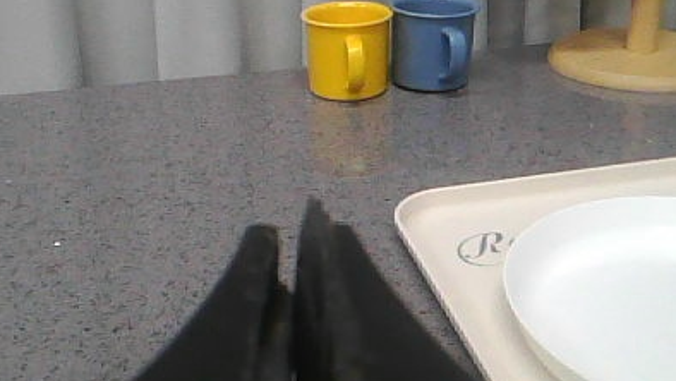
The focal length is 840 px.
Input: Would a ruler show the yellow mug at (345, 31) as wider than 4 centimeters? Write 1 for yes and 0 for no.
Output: 1
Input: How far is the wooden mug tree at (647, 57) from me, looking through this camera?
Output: It's roughly 73.1 centimeters from the lens.
